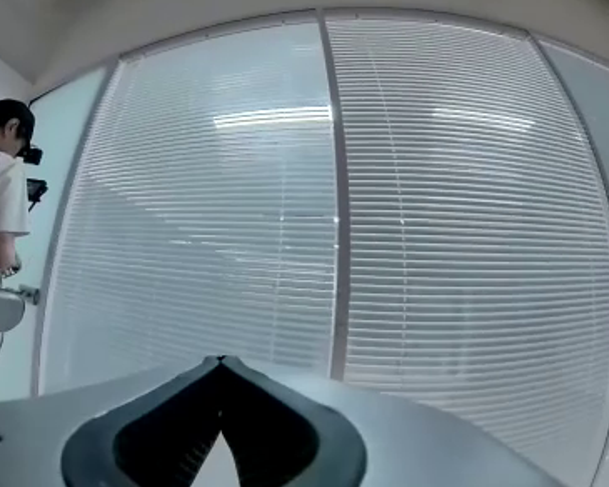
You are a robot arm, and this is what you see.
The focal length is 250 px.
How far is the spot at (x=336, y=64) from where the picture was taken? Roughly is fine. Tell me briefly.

Approximately 85 cm.

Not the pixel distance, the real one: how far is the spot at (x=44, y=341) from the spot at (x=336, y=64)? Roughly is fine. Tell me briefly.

About 155 cm, straight-line.

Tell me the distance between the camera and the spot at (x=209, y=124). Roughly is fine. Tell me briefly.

Estimated at 80 cm.

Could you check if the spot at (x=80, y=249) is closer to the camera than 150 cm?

Yes.

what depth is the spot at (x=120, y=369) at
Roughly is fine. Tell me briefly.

Roughly 59 cm.

